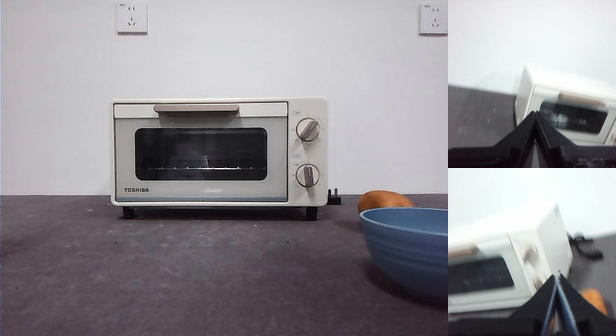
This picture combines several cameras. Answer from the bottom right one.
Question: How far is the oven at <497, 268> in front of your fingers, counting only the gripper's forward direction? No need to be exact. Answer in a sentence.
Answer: The fingertips would draw even with the oven at <497, 268> after a forward move of 11 in.

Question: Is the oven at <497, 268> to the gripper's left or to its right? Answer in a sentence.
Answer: The side of the gripper that the oven at <497, 268> is on is the left.

